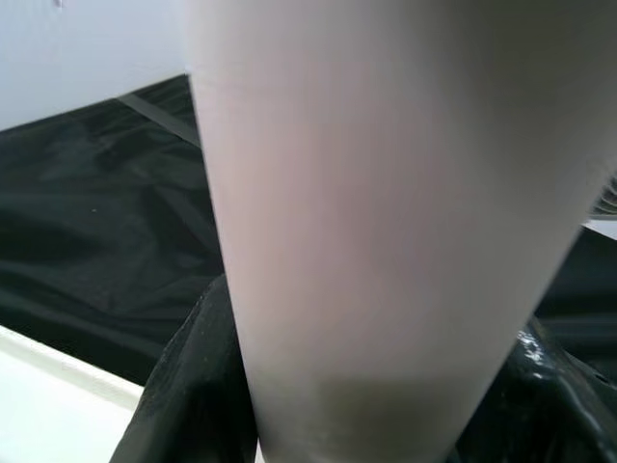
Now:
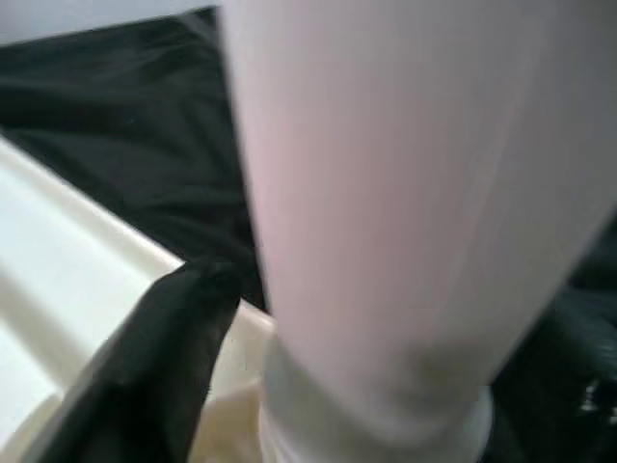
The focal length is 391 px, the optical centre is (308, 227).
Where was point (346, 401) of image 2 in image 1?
out of view
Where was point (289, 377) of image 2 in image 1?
out of view
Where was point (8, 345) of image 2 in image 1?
out of view
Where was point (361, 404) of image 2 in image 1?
out of view
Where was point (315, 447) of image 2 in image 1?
out of view
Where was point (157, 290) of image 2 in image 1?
on the gripper
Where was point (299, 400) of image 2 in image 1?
out of view
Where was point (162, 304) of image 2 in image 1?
on the gripper
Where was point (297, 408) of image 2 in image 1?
out of view
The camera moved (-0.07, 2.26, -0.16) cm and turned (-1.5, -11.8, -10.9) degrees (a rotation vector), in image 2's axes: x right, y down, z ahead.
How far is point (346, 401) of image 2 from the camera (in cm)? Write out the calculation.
Match in image 1: out of view, so can't triangulate
Depth by eye: about 6.4 cm
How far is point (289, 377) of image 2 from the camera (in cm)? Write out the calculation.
Match in image 1: out of view, so can't triangulate
Depth by eye: about 7.1 cm
